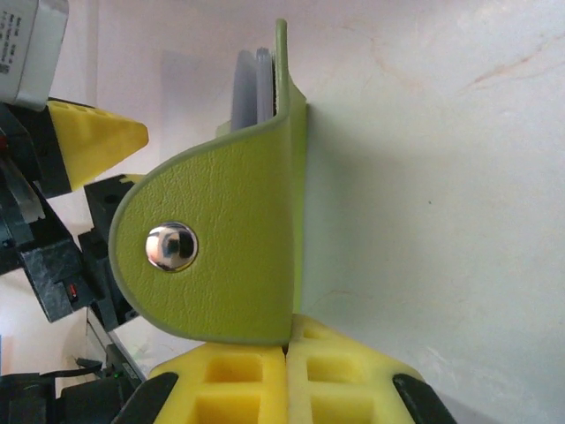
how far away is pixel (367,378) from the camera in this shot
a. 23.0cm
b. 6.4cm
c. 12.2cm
b
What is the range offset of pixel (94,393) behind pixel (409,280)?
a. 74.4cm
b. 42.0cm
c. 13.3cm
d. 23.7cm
d
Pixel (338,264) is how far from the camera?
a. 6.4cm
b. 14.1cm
b
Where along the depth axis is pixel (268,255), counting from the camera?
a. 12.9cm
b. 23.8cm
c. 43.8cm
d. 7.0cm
d
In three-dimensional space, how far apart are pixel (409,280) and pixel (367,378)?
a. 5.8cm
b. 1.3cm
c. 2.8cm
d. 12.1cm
a
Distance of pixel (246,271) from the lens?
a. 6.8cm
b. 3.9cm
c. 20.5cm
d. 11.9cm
a
